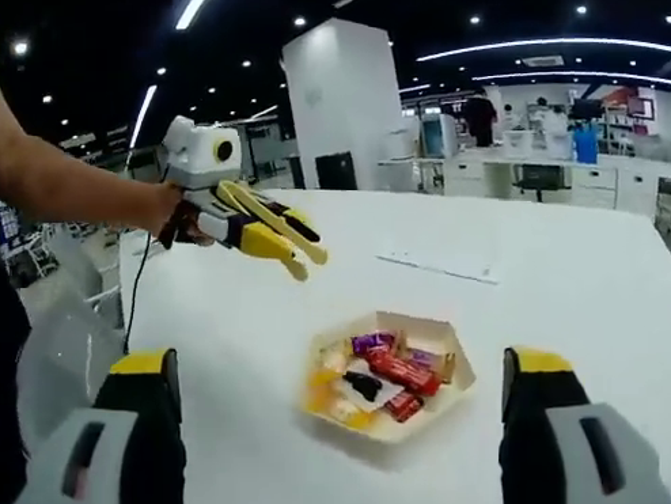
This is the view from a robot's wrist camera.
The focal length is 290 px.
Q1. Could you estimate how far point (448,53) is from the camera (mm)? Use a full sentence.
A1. Point (448,53) has a depth from the camera of 3925 mm.

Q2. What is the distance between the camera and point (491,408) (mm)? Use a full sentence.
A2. Along the camera's viewing axis, point (491,408) is 250 mm out.

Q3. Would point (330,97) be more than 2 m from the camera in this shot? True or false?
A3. true

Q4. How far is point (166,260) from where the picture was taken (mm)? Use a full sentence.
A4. The range from the camera to point (166,260) is 918 mm.

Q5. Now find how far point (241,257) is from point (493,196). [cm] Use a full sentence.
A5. distance from point (493,196) to point (241,257) is roughly 234.4 cm

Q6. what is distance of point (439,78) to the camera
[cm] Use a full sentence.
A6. In camera coordinates, point (439,78) has a depth of 512.0 cm.

